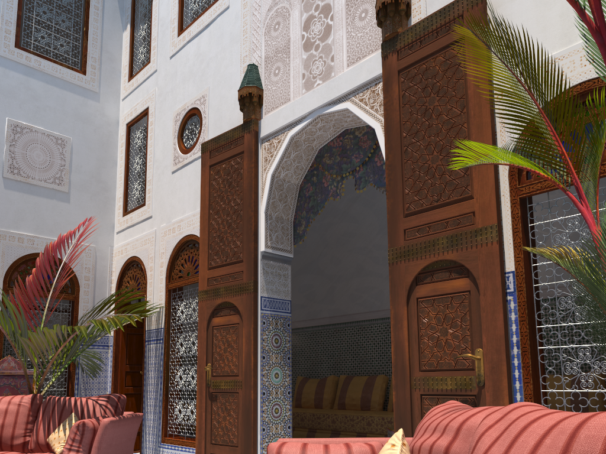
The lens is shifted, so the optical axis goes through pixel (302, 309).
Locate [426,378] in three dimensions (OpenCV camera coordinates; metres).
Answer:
(0.57, 0.32, 2.40)

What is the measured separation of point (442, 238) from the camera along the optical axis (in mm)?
2392

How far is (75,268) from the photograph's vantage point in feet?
15.9

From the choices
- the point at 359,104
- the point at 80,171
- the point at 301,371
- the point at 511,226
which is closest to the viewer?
the point at 511,226

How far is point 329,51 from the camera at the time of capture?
3.15 meters

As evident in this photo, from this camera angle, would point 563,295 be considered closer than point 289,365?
No

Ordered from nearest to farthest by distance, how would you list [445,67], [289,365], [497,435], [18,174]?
[497,435] < [445,67] < [289,365] < [18,174]

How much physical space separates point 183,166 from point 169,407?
1.99 meters

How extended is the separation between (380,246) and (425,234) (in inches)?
127

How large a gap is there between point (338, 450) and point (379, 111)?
1.98 meters

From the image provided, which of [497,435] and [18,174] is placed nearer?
[497,435]

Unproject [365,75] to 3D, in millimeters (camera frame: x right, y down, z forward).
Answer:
(350, -1309, 2903)

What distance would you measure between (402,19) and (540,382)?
1.95 m

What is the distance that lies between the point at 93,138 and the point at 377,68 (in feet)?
11.1

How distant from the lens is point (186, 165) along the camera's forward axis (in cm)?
428

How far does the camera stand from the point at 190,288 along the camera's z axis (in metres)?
8.39

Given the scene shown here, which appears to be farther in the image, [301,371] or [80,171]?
[301,371]

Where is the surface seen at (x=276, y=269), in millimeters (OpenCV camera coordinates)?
(-184, -270, 3534)

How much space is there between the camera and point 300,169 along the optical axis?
3.55 m

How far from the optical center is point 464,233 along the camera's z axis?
2.31 metres

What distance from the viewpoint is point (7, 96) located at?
4612mm

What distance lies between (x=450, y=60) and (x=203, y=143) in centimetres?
204

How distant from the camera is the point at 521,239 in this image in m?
2.20
